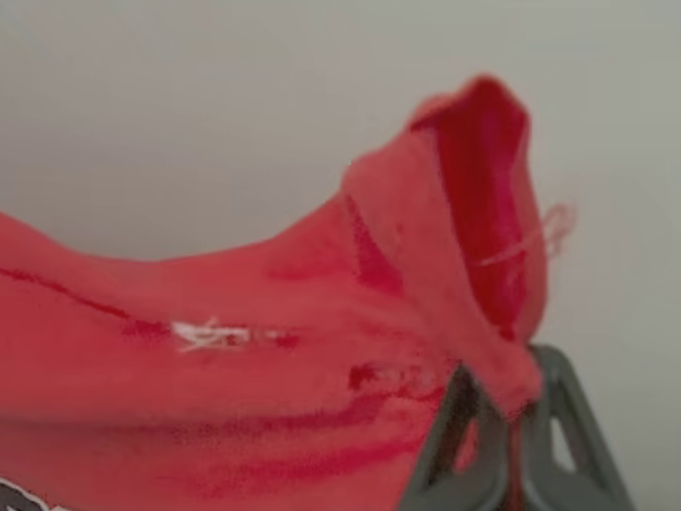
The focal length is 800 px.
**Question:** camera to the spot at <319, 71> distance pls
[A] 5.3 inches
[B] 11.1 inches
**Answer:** [B]

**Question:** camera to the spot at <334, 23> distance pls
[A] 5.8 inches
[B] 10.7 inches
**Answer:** [B]

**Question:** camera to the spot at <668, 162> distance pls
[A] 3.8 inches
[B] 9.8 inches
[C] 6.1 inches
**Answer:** [B]

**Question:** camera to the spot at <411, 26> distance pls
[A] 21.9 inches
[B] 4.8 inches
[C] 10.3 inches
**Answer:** [C]

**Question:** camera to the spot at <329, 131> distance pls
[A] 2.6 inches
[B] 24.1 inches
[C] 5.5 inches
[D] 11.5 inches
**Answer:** [D]

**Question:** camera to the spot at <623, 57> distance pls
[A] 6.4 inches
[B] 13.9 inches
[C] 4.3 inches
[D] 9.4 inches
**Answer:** [D]

